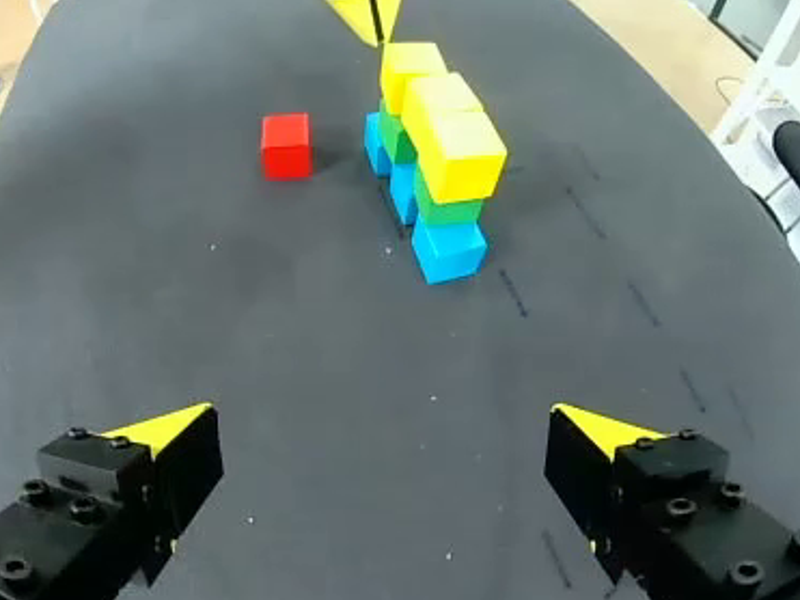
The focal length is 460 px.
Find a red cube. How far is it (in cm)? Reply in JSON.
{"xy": [287, 154], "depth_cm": 27.4}
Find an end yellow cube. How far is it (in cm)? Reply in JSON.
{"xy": [432, 96], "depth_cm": 21.2}
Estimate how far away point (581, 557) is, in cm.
17.7
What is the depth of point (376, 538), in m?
0.18
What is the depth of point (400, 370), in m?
0.23
